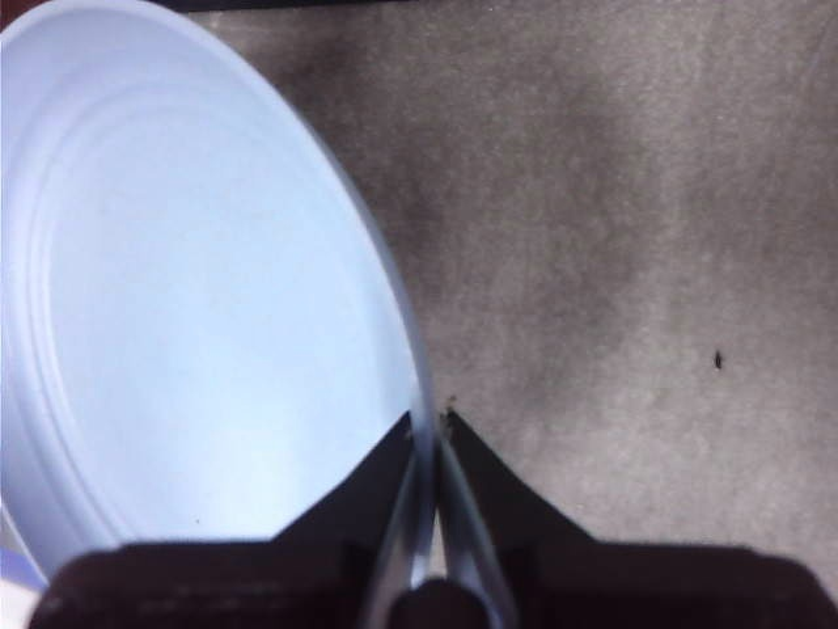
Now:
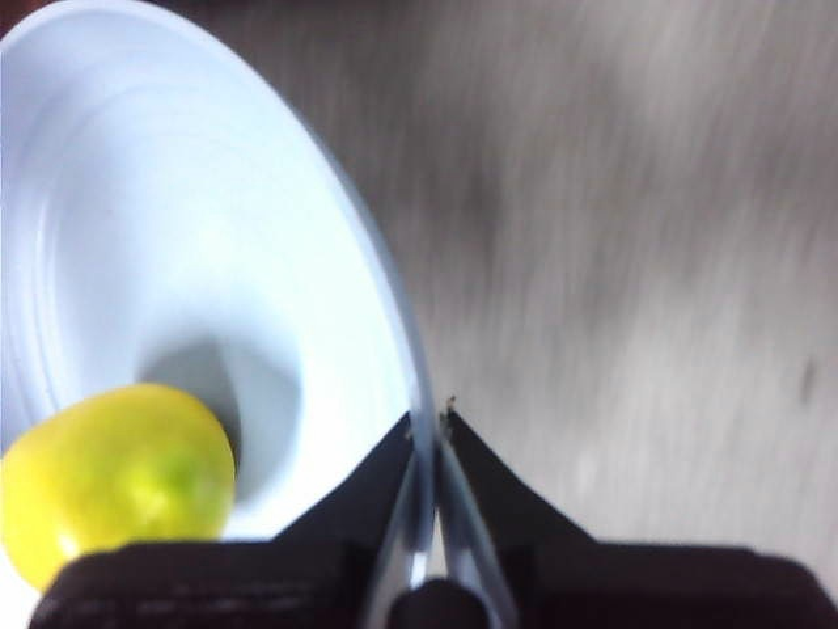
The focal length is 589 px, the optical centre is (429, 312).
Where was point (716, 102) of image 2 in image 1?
[655, 146]
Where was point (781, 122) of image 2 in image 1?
[703, 166]
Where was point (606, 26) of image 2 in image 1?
[574, 78]
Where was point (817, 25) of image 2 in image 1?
[735, 95]
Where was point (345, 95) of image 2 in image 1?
[342, 108]
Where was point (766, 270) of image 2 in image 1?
[687, 281]
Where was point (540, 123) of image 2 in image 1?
[513, 149]
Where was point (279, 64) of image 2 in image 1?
[282, 75]
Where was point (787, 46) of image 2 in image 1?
[711, 108]
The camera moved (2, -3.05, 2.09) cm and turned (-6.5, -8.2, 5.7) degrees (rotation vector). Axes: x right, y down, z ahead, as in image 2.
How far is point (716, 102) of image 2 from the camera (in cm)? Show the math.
Match in image 1: (655, 146)
Lens distortion: small
With the camera's turn undone = (655, 146) rotated by (6.5, 8.2, -5.7) degrees = (747, 28)
Parallax in y = 28 - 102 = -74 px
Pixels from centre = 28 - 312 = -284 px
Depth = (focal length * move down - pixels from centre * move ahead) / parallax = (589 * (-3.05) - (-284) * 2.09) / (-74) = (-1796.45 - (-593.56)) / (-74) = -1202.89 / (-74) = 16.3 cm
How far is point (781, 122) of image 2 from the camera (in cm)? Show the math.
Match in image 1: (703, 166)
Lens distortion: small
With the camera's turn undone = (703, 166) rotated by (6.5, 8.2, -5.7) degrees = (806, 42)
Parallax in y = 42 - 122 = -80 px
Pixels from centre = 42 - 312 = -270 px
Depth = (focal length * move down - pixels from centre * move ahead) / parallax = (589 * (-3.05) - (-270) * 2.09) / (-80) = (-1796.45 - (-564.3)) / (-80) = -1232.15 / (-80) = 15.4 cm
